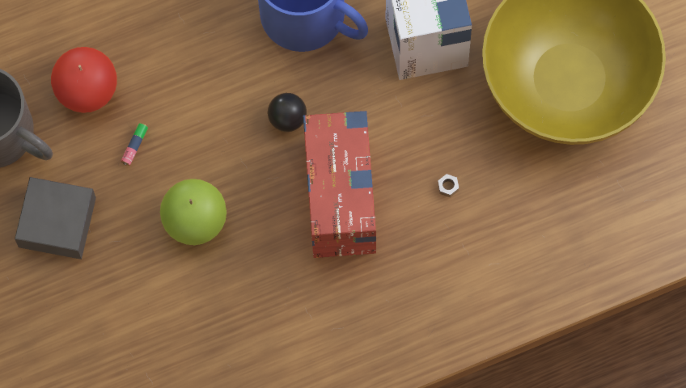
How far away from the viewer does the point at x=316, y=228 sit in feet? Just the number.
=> 8.8
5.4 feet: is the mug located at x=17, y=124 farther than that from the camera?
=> yep
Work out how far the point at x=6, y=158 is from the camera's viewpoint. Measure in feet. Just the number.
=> 9.1
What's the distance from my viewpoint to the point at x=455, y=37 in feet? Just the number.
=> 8.9
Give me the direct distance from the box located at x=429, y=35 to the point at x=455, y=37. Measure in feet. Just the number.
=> 0.1
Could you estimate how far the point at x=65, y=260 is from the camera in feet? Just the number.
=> 9.1
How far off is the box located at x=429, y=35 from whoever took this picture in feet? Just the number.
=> 8.9
